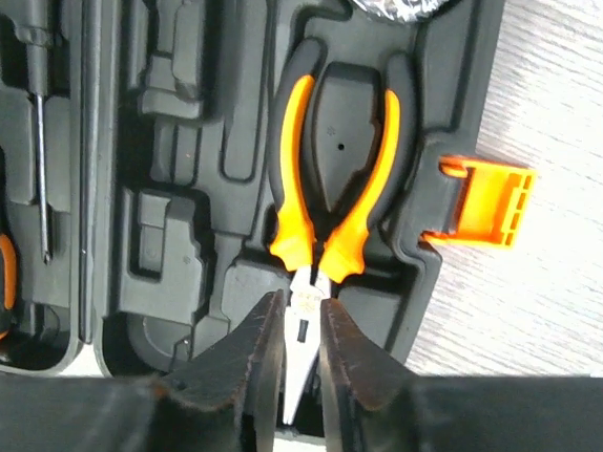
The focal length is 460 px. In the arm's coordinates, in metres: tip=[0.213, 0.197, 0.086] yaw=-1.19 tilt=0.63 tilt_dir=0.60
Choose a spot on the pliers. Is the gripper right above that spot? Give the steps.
Pliers: pixel (341, 262)
Spot straight below the gripper: (317, 267)
Gap right in the image ≈ 0.010 m
Gap up in the image ≈ 0.003 m
Image right, in the arm's axes = (cos(yaw), sin(yaw)) = (cos(-1.19), sin(-1.19)) = (0.372, -0.928)
Image up, in the arm's axes = (-sin(yaw), cos(yaw)) = (0.928, 0.372)
Move = gap right * image right + gap up * image up = 0.010 * (0.372, -0.928) + 0.003 * (0.928, 0.372) = (0.007, -0.008) m
New position = tip + move = (0.213, 0.197) + (0.007, -0.008) = (0.220, 0.189) m
Length of the move = sqrt(0.007^2 + (-0.008)^2) = 0.011 m
Lined up (within 0.02 m)? 0.011 < 0.02, so yes
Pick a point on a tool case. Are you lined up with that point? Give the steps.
Tool case: pixel (160, 273)
Spot straight below the gripper: (317, 267)
Gap right in the image ≈ -0.076 m
Gap up in the image ≈ -0.010 m
Image right, in the arm's axes = (cos(yaw), sin(yaw)) = (cos(-1.19), sin(-1.19)) = (0.372, -0.928)
Image up, in the arm's axes = (-sin(yaw), cos(yaw)) = (0.928, 0.372)
Move = gap right * image right + gap up * image up = -0.076 * (0.372, -0.928) + (-0.010) * (0.928, 0.372) = (-0.038, 0.067) m
New position = tip + move = (0.213, 0.197) + (-0.038, 0.067) = (0.175, 0.264) m
Length of the move = sqrt((-0.038)^2 + 0.067^2) = 0.077 m
Lined up (within 0.02 m)? 0.077 >= 0.02, so no
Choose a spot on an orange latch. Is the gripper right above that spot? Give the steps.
Orange latch: pixel (500, 183)
Spot straight below the gripper: (317, 267)
Gap right in the image ≈ 0.077 m
Gap up in the image ≈ 0.033 m
Image right, in the arm's axes = (cos(yaw), sin(yaw)) = (cos(-1.19), sin(-1.19)) = (0.372, -0.928)
Image up, in the arm's axes = (-sin(yaw), cos(yaw)) = (0.928, 0.372)
Move = gap right * image right + gap up * image up = 0.077 * (0.372, -0.928) + 0.033 * (0.928, 0.372) = (0.059, -0.059) m
New position = tip + move = (0.213, 0.197) + (0.059, -0.059) = (0.272, 0.138) m
Length of the move = sqrt(0.059^2 + (-0.059)^2) = 0.083 m
Lined up (within 0.02 m)? 0.083 >= 0.02, so no
